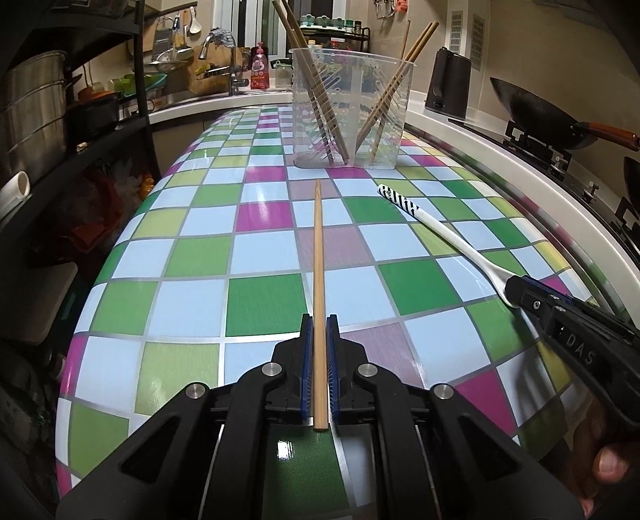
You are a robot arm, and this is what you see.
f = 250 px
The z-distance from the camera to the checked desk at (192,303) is 5.4 in.
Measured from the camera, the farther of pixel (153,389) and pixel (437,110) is pixel (437,110).
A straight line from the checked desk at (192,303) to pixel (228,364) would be 1.9 in long.
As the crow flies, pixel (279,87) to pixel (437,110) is 35.1 in.
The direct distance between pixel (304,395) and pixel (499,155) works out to 17.5 in.
